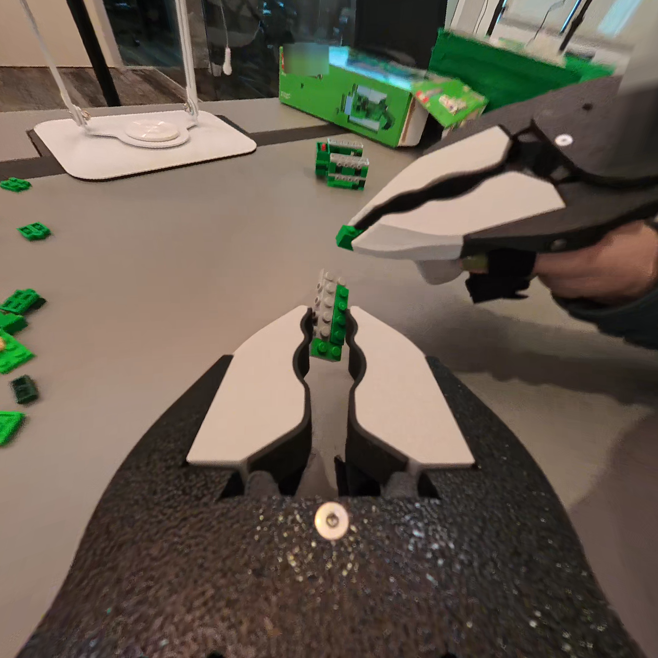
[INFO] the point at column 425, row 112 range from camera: 0.44 m
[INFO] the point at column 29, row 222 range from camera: 0.24 m
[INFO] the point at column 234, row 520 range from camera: 0.05 m
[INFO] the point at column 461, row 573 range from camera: 0.04 m
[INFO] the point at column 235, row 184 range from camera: 0.33 m
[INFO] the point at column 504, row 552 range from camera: 0.05 m
